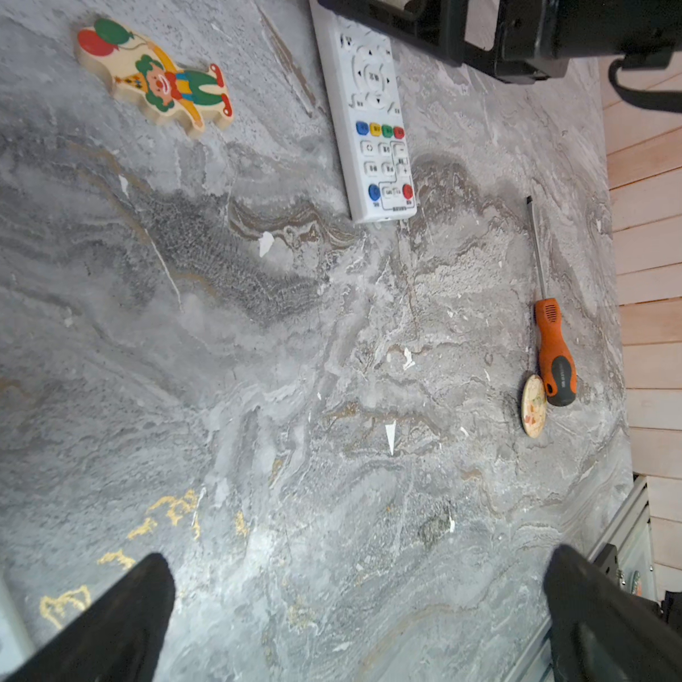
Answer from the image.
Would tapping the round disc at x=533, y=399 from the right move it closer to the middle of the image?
Yes.
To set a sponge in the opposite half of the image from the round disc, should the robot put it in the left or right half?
Left.
